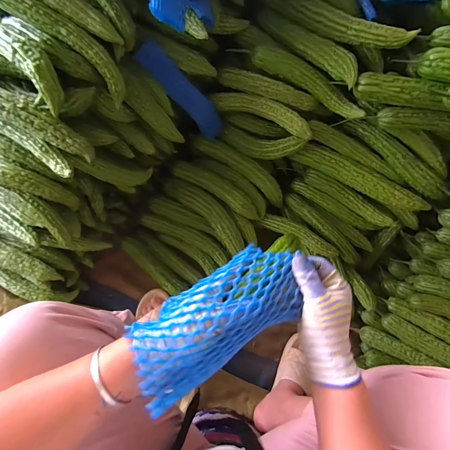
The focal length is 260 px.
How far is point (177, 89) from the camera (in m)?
0.57
